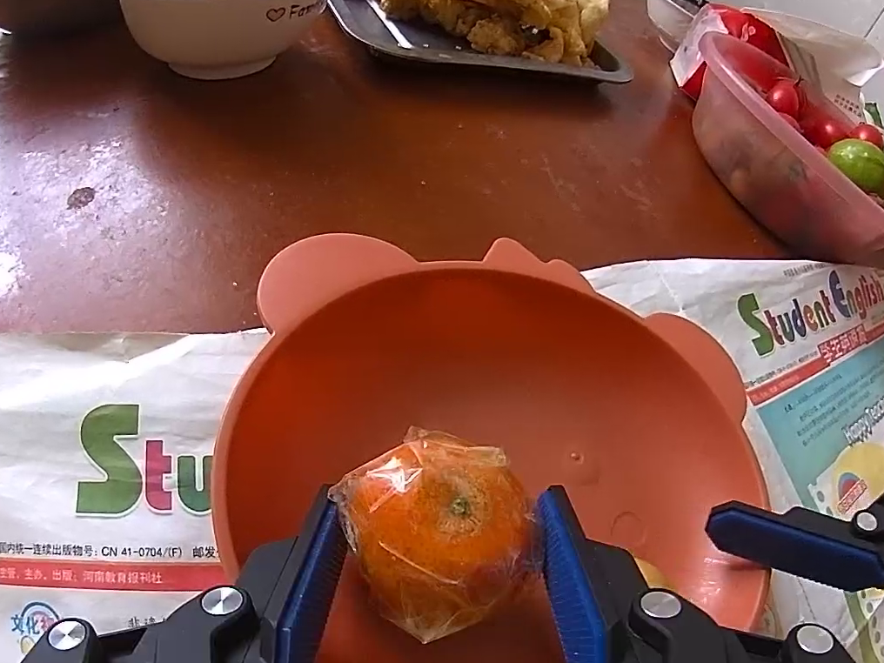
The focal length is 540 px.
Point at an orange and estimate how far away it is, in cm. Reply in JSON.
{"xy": [444, 544], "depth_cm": 9.8}
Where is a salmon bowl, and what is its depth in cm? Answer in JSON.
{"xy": [457, 357], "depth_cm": 16.2}
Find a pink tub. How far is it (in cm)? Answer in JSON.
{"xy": [780, 163], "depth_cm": 24.4}
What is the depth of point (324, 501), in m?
0.108
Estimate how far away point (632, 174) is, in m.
0.270
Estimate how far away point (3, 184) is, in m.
0.163
